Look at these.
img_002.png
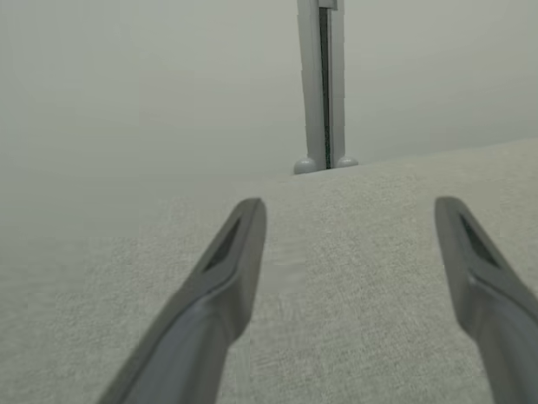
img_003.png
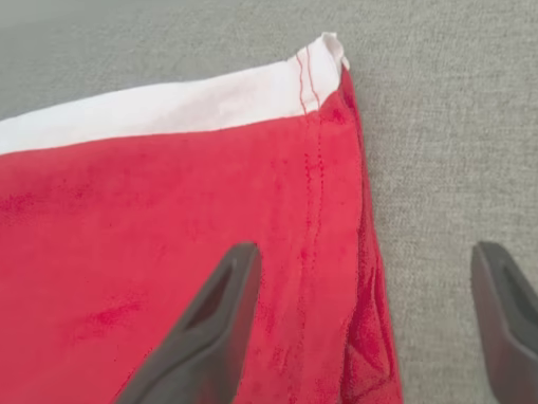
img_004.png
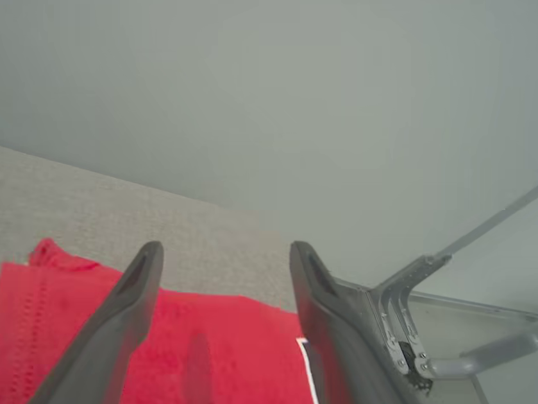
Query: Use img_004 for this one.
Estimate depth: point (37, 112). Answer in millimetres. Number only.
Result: 433
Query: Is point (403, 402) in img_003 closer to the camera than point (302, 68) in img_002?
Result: yes
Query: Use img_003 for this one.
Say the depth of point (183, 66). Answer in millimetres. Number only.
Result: 256
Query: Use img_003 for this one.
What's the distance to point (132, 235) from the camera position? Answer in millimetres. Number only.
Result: 168
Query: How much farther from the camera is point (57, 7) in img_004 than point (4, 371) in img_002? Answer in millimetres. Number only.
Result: 132
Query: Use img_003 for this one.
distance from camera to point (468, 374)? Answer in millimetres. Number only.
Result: 119
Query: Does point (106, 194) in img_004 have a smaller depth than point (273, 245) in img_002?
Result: yes
